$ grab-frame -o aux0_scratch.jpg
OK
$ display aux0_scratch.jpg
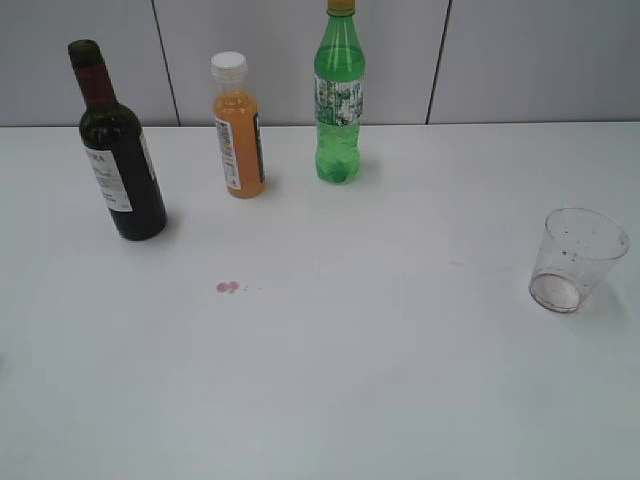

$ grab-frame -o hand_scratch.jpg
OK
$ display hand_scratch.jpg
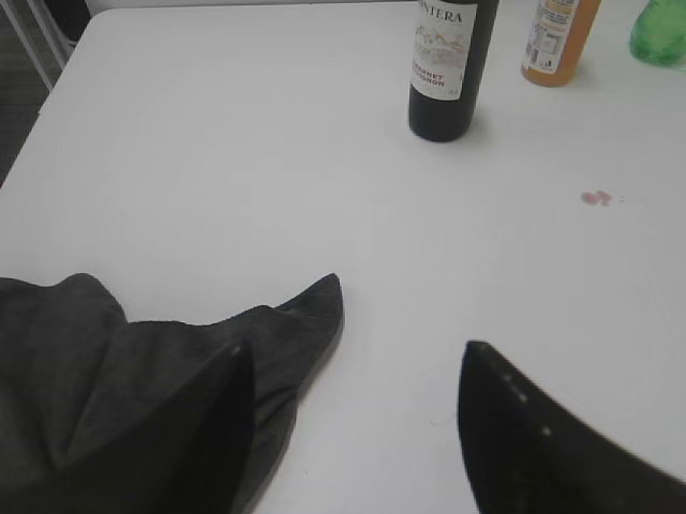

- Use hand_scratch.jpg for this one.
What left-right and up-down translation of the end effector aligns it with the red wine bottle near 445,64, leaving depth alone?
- 6.9 centimetres to the right and 5.9 centimetres up
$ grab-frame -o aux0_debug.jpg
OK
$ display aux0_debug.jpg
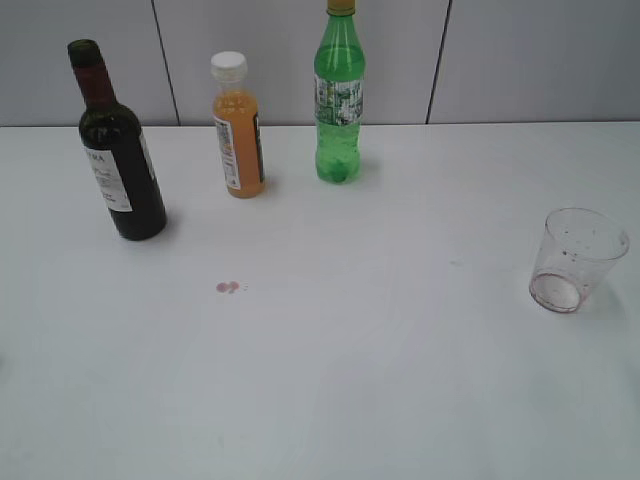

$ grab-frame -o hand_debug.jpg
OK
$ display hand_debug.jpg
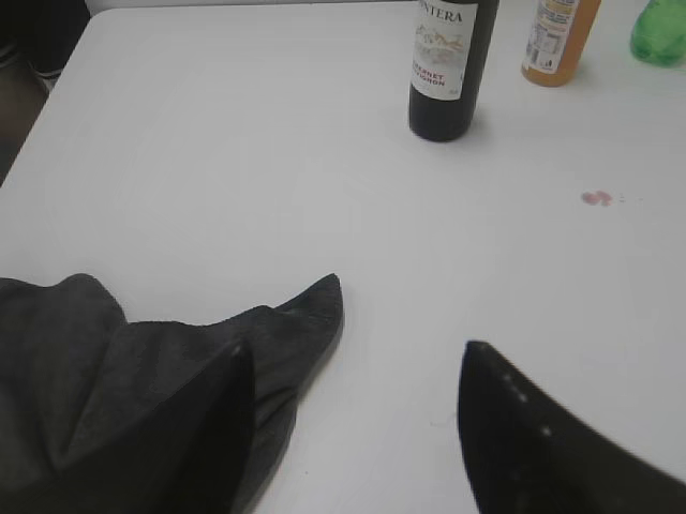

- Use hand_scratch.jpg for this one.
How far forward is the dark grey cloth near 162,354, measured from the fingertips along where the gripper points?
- 15.8 centimetres
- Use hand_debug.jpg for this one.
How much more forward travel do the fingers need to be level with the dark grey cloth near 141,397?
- 14.3 centimetres
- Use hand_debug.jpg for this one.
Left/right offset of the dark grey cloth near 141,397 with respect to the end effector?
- 11.7 centimetres to the left
